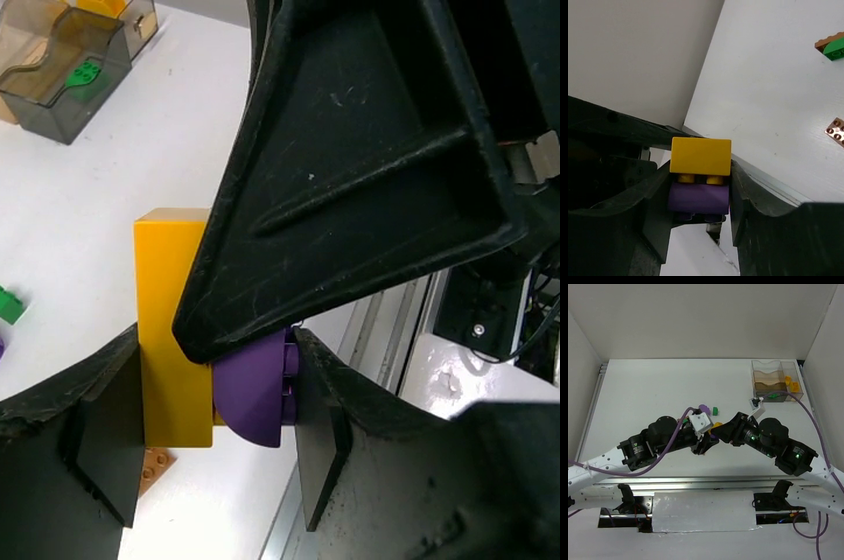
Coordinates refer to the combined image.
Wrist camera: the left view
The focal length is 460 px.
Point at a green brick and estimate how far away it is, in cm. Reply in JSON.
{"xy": [83, 72], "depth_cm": 55.5}
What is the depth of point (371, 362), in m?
0.448
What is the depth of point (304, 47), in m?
0.092
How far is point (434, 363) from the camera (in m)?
0.426
